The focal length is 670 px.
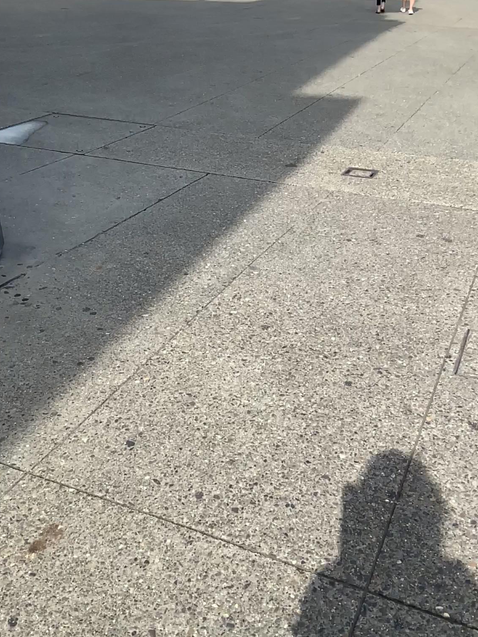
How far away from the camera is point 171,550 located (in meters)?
1.89

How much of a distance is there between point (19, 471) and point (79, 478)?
0.20m

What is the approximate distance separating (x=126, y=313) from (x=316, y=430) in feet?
3.89

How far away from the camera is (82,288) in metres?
3.38

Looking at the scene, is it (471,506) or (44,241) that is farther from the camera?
(44,241)

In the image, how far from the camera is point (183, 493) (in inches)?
82.6

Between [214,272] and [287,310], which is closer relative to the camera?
[287,310]

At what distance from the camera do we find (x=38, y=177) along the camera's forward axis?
5.03 metres

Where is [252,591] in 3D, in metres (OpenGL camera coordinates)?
(0.04, -0.73, -1.77)

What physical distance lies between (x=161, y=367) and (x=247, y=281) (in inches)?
35.1

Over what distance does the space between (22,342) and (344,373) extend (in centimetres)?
138

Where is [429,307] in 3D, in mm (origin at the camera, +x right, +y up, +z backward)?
(914, 53, -3216)

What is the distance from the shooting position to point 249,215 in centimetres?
433

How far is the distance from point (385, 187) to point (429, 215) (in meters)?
0.62

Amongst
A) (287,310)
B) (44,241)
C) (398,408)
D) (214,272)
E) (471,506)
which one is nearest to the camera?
(471,506)

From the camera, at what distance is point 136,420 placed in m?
2.42

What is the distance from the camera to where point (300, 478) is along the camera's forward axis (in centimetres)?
217

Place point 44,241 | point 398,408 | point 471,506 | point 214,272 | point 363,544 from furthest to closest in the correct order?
point 44,241
point 214,272
point 398,408
point 471,506
point 363,544

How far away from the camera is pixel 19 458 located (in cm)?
223

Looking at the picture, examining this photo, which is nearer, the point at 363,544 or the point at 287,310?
the point at 363,544

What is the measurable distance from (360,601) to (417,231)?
2.79m

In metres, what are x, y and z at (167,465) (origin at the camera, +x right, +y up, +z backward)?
(-0.24, -0.49, -2.22)

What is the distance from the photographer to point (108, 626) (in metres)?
1.67
